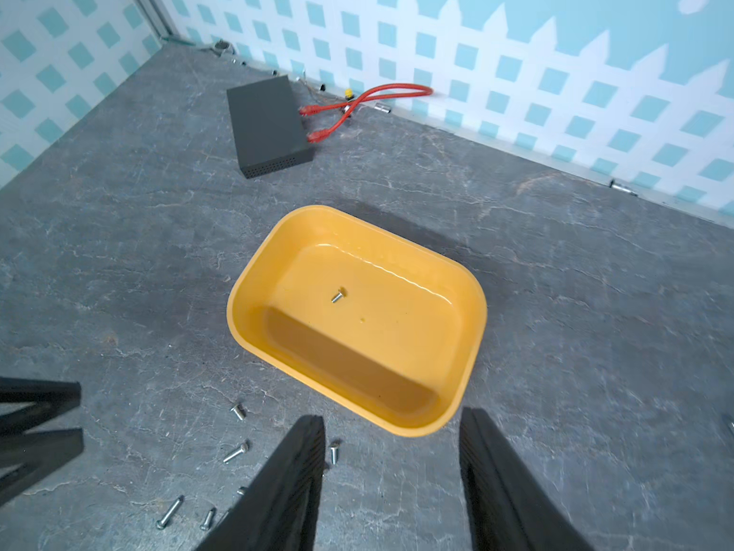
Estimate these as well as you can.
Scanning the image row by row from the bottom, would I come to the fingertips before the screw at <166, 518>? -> no
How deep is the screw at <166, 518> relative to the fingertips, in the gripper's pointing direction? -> 10.0 cm
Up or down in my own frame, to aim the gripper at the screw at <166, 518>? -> down
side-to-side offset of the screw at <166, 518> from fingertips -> 21.1 cm left
